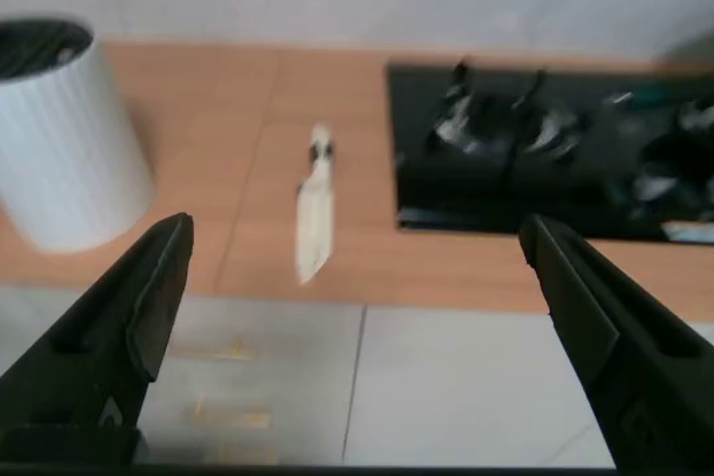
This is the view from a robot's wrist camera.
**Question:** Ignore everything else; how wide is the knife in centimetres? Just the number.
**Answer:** 4.5

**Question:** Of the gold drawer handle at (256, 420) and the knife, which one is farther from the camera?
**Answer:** gold drawer handle

